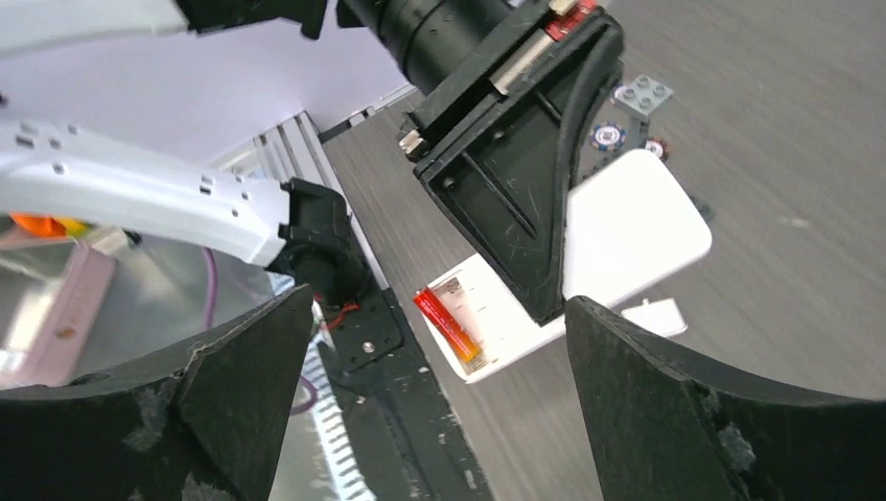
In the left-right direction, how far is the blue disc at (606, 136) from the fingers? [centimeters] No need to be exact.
right by 19 centimeters

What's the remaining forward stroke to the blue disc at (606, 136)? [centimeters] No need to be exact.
36 centimeters

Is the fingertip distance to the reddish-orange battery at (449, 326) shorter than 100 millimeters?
yes

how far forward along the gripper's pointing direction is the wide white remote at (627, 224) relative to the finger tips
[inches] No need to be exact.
2 inches

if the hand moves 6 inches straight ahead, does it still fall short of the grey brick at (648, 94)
yes

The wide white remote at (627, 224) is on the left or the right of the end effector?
right

